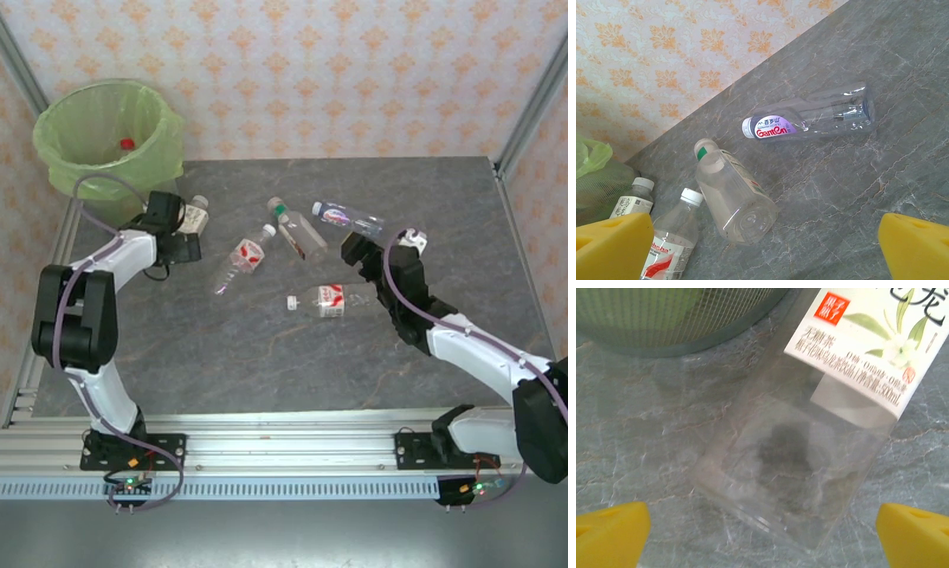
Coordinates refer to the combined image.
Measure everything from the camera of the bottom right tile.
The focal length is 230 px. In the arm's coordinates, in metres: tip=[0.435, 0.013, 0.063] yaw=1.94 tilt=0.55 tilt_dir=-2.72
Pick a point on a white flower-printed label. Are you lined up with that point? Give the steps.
White flower-printed label: pixel (871, 346)
Spot straight below the gripper: (766, 492)
Offset right in the picture ~ 0.046 m
Offset up in the picture ~ 0.068 m
Picture right, in the arm's axes = (cos(yaw), sin(yaw)) = (cos(1.94), sin(1.94)) = (-0.361, 0.933)
Picture up, in the arm's axes = (-sin(yaw), cos(yaw)) = (-0.933, -0.361)
Move = offset right * picture right + offset up * picture up = 0.046 * (-0.361, 0.933) + 0.068 * (-0.933, -0.361) = (-0.080, 0.018) m
Target = tip + move = (0.435, 0.013) + (-0.080, 0.018) = (0.355, 0.031) m
Distance to move = sqrt((-0.080)**2 + 0.018**2) = 0.082 m
Lined up (within 0.02 m)? 0.082 >= 0.02, so no
